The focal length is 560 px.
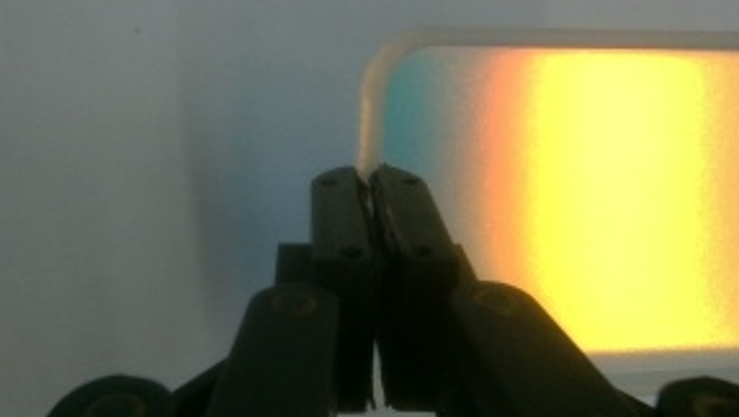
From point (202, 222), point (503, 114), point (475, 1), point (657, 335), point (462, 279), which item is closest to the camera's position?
point (462, 279)

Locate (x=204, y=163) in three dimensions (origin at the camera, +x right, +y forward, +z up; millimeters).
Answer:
(-44, 145, 12)

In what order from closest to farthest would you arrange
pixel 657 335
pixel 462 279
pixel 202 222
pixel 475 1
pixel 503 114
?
pixel 462 279 < pixel 503 114 < pixel 657 335 < pixel 202 222 < pixel 475 1

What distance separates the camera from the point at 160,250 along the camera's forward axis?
0.463 feet

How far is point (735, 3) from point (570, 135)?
0.237 metres

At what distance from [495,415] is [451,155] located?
4.8 centimetres

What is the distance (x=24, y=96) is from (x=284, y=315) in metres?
0.098

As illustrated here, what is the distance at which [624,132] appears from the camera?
101mm

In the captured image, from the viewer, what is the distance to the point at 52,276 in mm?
128

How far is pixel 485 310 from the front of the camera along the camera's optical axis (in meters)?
0.067

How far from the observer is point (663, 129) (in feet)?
0.336

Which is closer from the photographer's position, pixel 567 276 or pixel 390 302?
pixel 390 302

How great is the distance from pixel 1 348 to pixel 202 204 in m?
0.057

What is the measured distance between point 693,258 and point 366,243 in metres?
0.072

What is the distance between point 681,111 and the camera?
10.2cm

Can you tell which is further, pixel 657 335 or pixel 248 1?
pixel 248 1

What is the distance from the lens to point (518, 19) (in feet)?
0.660

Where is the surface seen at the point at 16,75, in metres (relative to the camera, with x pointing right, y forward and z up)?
(-0.081, 0.119, 0.030)

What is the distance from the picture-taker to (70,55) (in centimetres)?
12.5

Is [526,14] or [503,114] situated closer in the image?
[503,114]

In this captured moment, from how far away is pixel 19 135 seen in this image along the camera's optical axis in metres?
0.121

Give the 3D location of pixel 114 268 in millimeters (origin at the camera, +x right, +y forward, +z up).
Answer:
(-64, 135, -15)
